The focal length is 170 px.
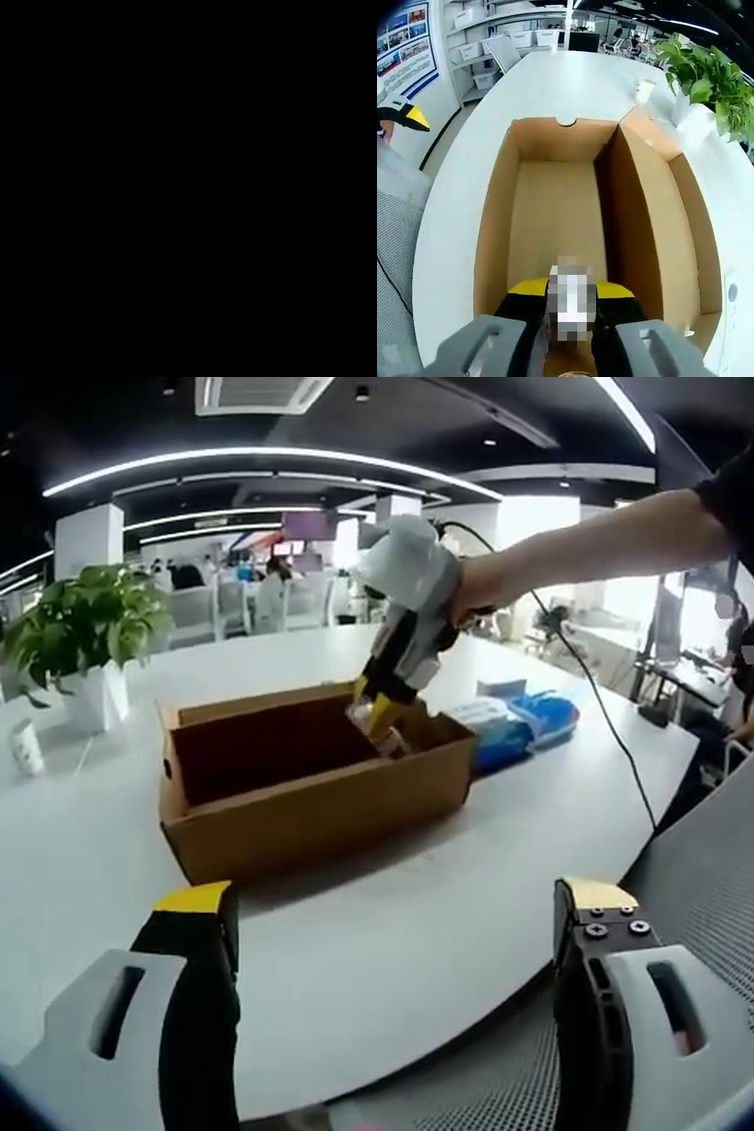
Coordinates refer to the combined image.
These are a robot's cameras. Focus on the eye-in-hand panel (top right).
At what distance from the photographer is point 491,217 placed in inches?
5.86

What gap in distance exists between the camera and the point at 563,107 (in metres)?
0.403

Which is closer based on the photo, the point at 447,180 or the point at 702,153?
the point at 447,180

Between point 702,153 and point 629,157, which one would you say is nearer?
point 629,157

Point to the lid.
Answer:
(658, 212)

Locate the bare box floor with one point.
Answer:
[557, 212]

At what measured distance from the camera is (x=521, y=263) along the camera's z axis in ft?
0.626

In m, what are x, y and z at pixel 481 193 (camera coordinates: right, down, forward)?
(-0.139, 0.006, 0.249)

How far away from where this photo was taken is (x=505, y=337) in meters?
0.041

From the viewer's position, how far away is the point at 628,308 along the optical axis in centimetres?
6.0

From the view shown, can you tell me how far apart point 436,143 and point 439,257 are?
6.292 ft

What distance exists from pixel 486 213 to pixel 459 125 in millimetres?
2086

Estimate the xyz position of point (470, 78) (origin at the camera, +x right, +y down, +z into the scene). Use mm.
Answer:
(-1418, -1679, 1762)

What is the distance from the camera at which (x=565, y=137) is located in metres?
0.244

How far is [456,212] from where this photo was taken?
228mm

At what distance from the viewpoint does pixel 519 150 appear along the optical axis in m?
0.257

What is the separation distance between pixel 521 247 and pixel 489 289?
0.084 meters

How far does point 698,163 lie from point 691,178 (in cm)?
15.5

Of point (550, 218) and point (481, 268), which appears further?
point (550, 218)
